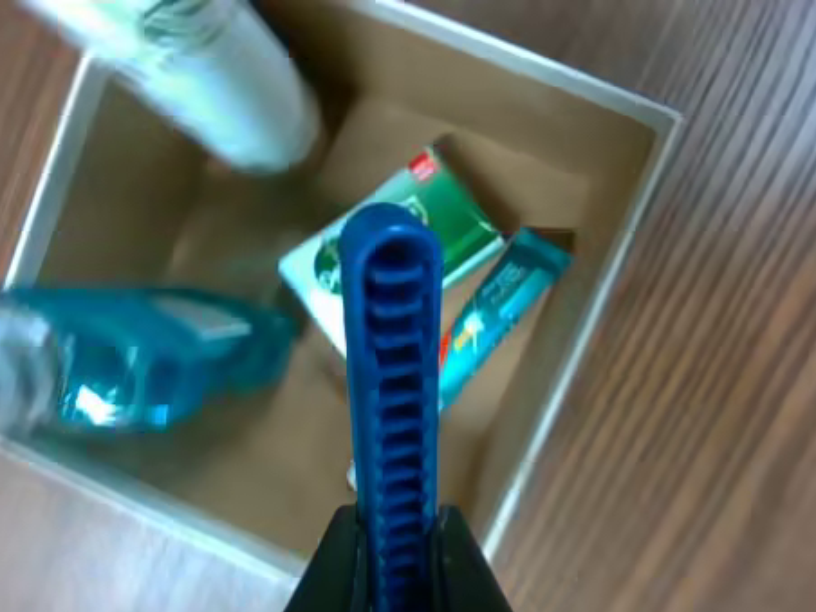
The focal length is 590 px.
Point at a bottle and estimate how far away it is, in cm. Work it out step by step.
Pixel: (98, 361)
Edges: (56, 289), (73, 434)
Size in the image = sqrt((73 - 56)**2 + (434 - 289)**2) = 146 px
Actual size ~ 4.2 cm
Distance = focal length * actual size / size in the image = 590 * 4.2 / 146 = 17.0 cm
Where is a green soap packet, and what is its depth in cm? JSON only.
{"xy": [423, 188], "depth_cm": 25.7}
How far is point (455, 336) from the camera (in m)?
0.260
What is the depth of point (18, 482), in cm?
31.4
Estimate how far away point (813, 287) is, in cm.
27.0
